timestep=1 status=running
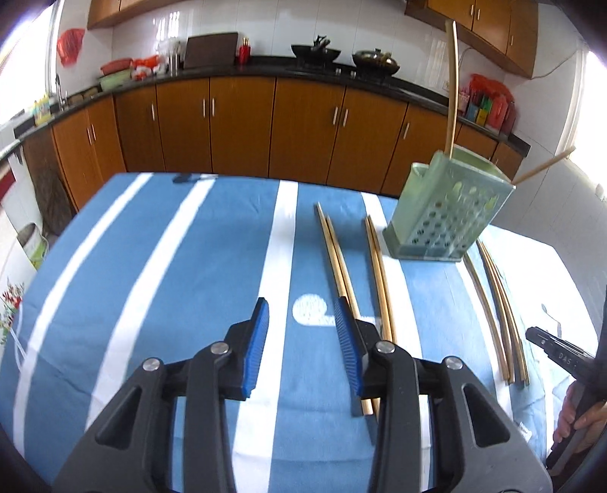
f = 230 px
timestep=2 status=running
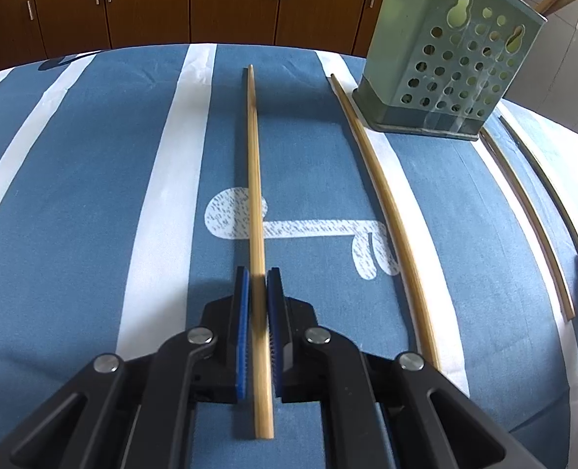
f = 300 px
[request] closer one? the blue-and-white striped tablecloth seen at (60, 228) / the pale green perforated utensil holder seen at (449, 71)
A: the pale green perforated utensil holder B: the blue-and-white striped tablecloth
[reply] B
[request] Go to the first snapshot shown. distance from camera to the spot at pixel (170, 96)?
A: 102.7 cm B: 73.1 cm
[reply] A
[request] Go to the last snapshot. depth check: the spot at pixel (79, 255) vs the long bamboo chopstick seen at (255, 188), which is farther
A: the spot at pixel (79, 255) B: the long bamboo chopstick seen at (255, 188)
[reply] B
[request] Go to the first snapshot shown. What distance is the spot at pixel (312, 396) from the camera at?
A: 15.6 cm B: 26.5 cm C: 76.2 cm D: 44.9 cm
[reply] A
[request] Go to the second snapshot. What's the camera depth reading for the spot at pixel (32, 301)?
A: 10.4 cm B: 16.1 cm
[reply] A
